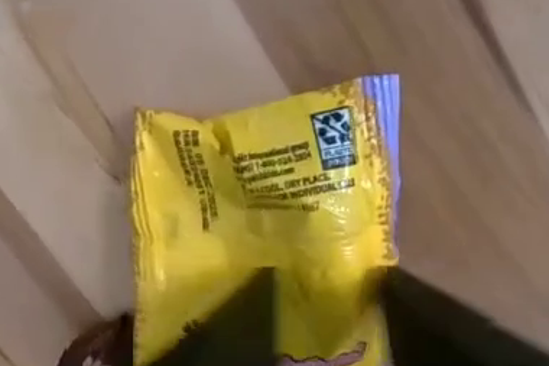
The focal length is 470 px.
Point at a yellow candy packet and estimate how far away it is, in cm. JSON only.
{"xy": [265, 185], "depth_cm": 9.9}
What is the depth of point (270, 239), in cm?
10.2
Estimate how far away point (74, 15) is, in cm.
11.3
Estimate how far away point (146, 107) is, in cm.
11.7
